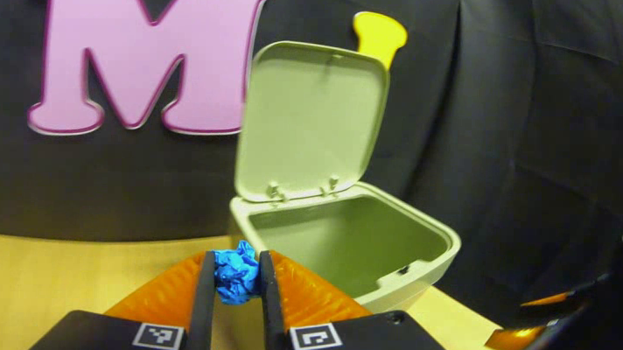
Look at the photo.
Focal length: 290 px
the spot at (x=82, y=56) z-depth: 9.8 inches.
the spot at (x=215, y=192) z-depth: 19.0 inches.
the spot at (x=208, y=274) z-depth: 4.5 inches.
